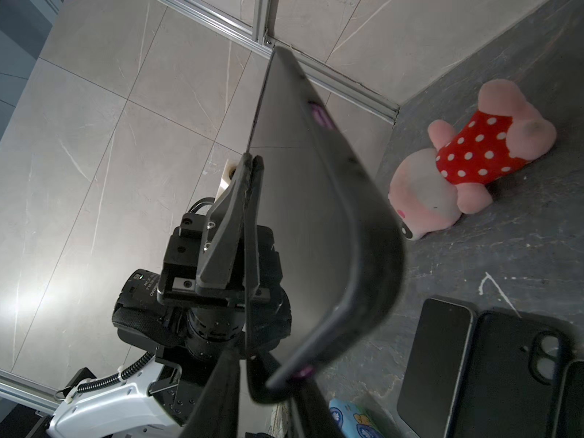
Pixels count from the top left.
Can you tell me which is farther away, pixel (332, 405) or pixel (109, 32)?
pixel (109, 32)
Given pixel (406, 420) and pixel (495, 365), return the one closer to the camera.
pixel (495, 365)
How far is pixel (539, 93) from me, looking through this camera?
approx. 34.1 cm
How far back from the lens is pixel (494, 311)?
approx. 28.1 cm
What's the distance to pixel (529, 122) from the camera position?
approx. 28.2 cm
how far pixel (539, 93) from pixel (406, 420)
approx. 40.9 cm
